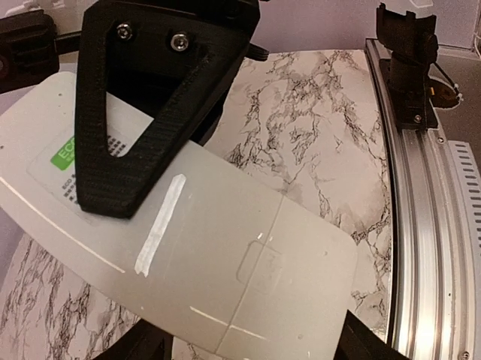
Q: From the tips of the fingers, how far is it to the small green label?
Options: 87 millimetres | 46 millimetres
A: 87 millimetres
